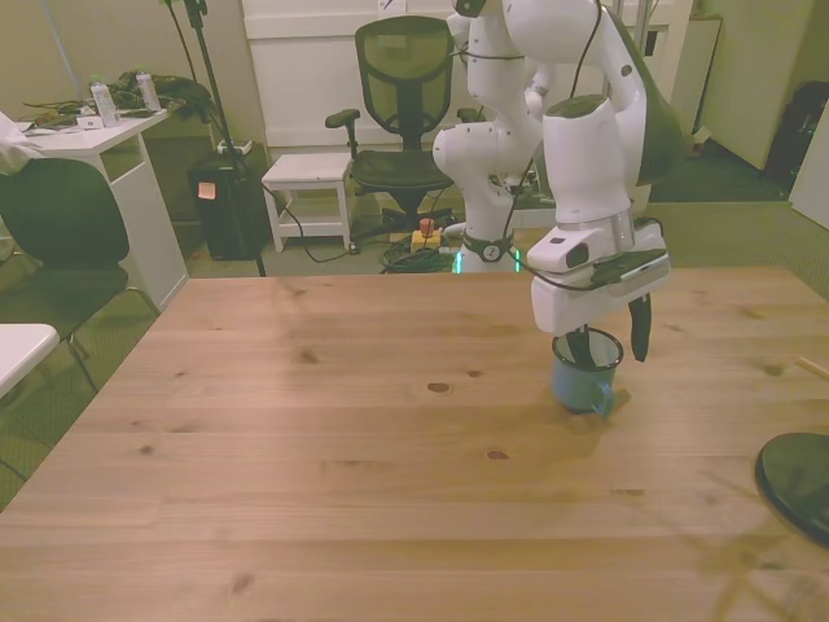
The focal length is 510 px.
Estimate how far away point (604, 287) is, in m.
0.627
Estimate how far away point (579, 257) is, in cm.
58.5
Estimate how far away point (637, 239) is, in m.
0.636
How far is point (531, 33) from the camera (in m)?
0.707
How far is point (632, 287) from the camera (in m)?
0.645
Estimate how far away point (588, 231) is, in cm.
58.6
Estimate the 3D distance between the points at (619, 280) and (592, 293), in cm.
4.4
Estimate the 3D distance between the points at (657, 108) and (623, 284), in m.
0.218
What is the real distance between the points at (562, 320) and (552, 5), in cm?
42.5
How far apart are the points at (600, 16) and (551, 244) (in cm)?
32.7
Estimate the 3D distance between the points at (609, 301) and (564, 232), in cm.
10.5
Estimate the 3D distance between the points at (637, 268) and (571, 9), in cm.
35.6
